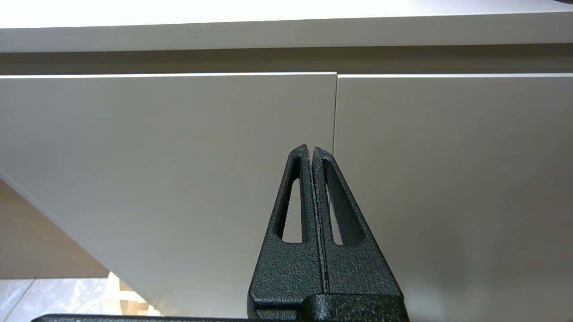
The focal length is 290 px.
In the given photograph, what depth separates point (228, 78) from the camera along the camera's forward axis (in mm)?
283

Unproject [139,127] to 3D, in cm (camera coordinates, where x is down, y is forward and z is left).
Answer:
(-4.5, 33.8, 17.2)

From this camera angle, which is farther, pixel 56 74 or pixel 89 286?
pixel 89 286

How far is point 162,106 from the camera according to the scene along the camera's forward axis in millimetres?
314

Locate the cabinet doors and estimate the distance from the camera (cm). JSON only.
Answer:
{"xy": [178, 179], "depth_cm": 39.7}

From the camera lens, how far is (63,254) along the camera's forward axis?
0.916 metres

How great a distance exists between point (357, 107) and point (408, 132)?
62 millimetres

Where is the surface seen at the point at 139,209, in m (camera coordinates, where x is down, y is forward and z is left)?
(0.070, 0.460, 0.234)

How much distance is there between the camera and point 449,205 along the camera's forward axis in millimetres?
372

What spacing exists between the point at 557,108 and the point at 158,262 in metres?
0.658

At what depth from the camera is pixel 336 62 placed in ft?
0.874

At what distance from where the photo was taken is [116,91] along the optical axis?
0.307 metres

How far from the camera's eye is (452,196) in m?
0.360

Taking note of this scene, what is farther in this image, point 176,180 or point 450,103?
point 176,180

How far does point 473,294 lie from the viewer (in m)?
0.538

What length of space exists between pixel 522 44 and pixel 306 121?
7.81 inches

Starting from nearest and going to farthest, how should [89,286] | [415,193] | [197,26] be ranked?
1. [197,26]
2. [415,193]
3. [89,286]

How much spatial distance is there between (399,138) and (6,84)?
16.97 inches
